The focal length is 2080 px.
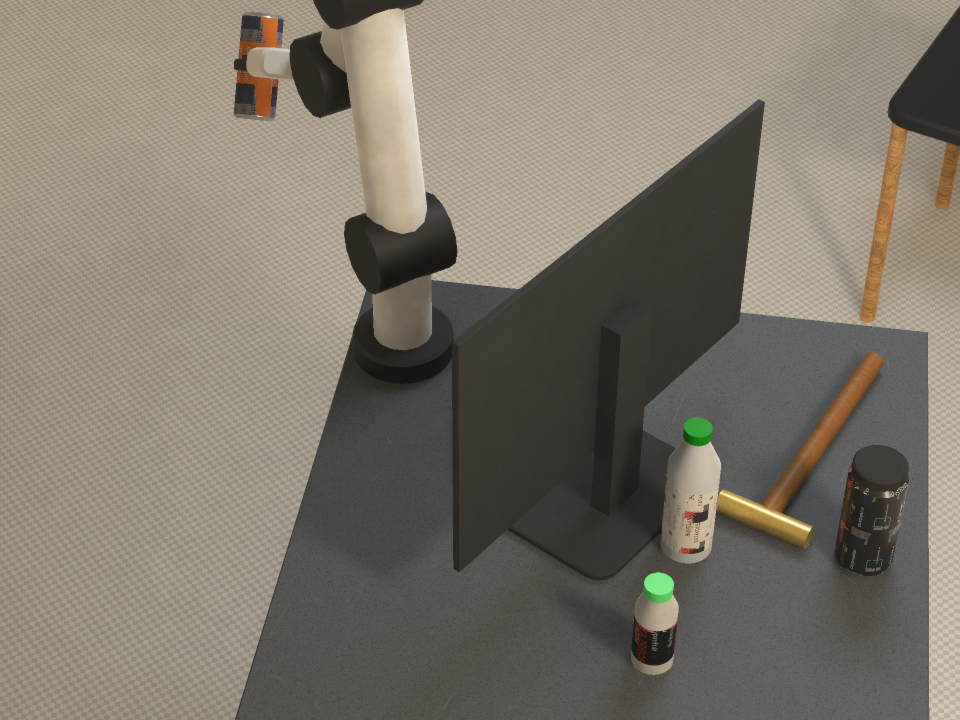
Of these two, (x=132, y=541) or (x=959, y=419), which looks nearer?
(x=132, y=541)

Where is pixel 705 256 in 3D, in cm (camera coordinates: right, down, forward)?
(24.8, -11.4, 228.2)

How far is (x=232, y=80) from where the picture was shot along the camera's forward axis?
4.284 m

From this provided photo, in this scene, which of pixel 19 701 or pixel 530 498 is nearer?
pixel 530 498

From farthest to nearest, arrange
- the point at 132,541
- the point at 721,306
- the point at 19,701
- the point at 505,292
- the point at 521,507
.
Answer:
the point at 132,541
the point at 19,701
the point at 505,292
the point at 721,306
the point at 521,507

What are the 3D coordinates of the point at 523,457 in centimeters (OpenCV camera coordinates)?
(4.5, 10.1, 214.6)

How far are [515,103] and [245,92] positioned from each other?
1647 millimetres

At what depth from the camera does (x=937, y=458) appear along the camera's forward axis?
3478 mm

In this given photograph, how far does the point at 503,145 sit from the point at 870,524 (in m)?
2.040

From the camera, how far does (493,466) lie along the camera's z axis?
2102 mm

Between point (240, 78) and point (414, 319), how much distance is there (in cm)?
42.3

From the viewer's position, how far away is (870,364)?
2485 mm

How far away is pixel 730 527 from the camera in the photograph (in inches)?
91.42

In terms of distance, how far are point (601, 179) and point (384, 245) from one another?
1.726 metres

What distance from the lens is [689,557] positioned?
227.5 cm

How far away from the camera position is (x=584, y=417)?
222.0cm

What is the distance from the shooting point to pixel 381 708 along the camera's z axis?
83.96 inches
